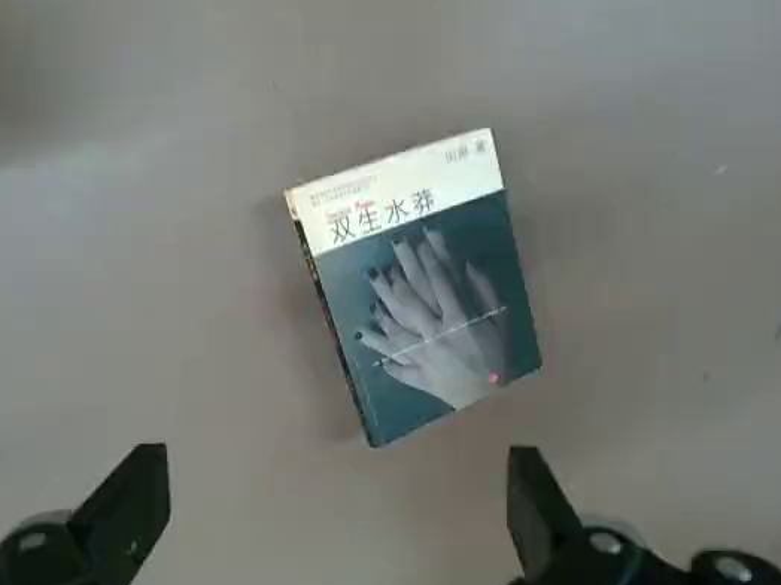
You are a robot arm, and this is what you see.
Give the end-effector-frame move to the book, all three parts. In mm, please. Just the number. Positive means right and down and forward.
(+30, -32, +291)
